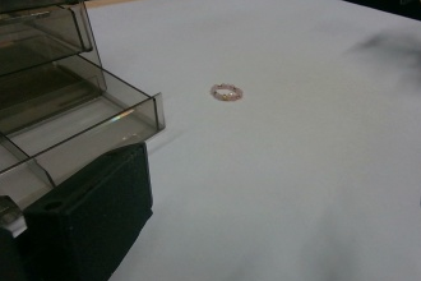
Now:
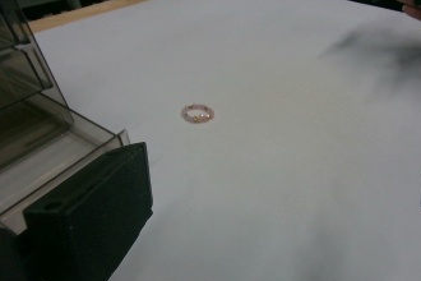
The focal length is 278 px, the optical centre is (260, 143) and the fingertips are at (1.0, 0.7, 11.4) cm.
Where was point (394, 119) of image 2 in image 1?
[418, 114]
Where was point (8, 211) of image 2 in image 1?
[42, 153]
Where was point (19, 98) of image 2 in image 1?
[55, 58]
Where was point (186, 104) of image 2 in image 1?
[215, 83]
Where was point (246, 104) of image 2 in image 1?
[273, 88]
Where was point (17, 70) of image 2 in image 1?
[59, 31]
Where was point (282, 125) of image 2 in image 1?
[307, 110]
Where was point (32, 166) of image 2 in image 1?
[64, 124]
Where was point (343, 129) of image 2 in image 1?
[367, 119]
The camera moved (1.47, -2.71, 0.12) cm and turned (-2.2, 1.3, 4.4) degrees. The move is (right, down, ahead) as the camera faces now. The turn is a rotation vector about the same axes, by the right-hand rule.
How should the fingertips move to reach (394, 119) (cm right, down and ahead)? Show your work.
Match in image 1: (418, 114)
Lens distortion: small
With the camera's turn undone = (418, 114) rotated by (2.2, -1.3, -4.4) degrees = (408, 92)
Disparity in y = 92 - 119 = -27 px
Pixels from centre = 92 - 143 = -51 px
Depth = (focal length * move down - pixels from centre * move ahead) / disparity = (278 * (-2.71) - (-51) * 0.12) / (-27) = (-753.38 - (-6.12)) / (-27) = -747.26 / (-27) = 27.7 cm
Right of the camera = (x - centre x) * depth / focal length = (394 - 260) * 27.7 / 278 = 13.4 cm
Down from the camera = (y - centre y) * depth / focal length = (119 - 143) * 27.7 / 278 = -2.4 cm
Offset = (right, down, depth) - fingertips = (13.4, -2.4, 27.7) - (1.0, 0.7, 11.4) = (12.4, -3.1, 16.3) cm
Would closing now pinch that exact spot? no
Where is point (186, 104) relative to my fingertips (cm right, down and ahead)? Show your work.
Match in image 1: (215, 83)
Lens distortion: small
With the camera's turn undone = (215, 83) rotated by (2.2, -1.3, -4.4) degrees = (203, 75)
Disparity in y = 75 - 104 = -29 px
Pixels from centre = 75 - 143 = -68 px
Depth = (focal length * move down - pixels from centre * move ahead) / disparity = (278 * (-2.71) - (-68) * 0.12) / (-29) = (-753.38 - (-8.16)) / (-29) = -745.22 / (-29) = 25.7 cm
Right of the camera = (x - centre x) * depth / focal length = (186 - 260) * 25.7 / 278 = -6.8 cm
Down from the camera = (y - centre y) * depth / focal length = (104 - 143) * 25.7 / 278 = -3.6 cm
Offset = (right, down, depth) - fingertips = (-6.8, -3.6, 25.7) - (1.0, 0.7, 11.4) = (-7.8, -4.3, 14.3) cm
Would closing now pinch that exact spot? no
